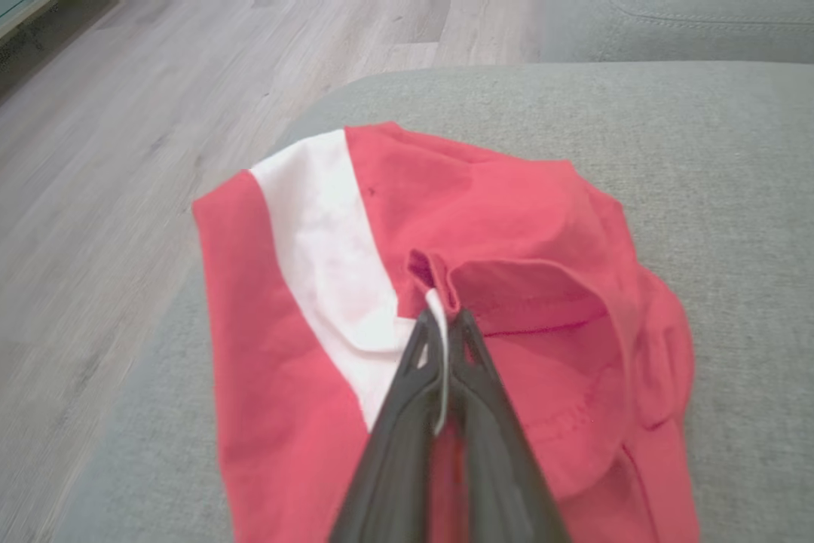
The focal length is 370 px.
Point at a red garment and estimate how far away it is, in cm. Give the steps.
Position in the image: (534, 219)
Edges: (211, 332), (690, 332)
Span in the image = 690 − 211 = 479 px
Actual span ≈ 15.1 cm
Depth = focal length × actual span / span in the image = 370 × 15.1 / 479 = 11.7 cm
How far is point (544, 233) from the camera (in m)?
0.111
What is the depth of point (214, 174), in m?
0.804
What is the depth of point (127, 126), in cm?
96.4
